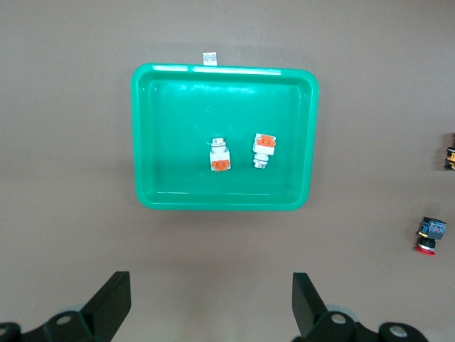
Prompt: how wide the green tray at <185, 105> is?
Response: 332 mm

